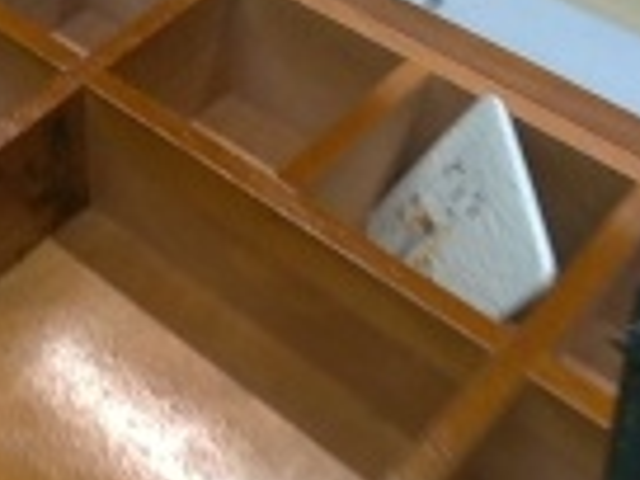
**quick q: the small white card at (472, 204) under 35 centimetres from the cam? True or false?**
true

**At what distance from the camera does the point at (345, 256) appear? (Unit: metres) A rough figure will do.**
0.24 metres

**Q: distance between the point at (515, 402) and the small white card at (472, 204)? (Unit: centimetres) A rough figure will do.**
5 centimetres

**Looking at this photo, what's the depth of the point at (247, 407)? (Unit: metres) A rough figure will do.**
0.27 metres

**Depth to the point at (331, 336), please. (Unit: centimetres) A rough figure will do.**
26 centimetres

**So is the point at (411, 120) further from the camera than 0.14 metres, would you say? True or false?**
true

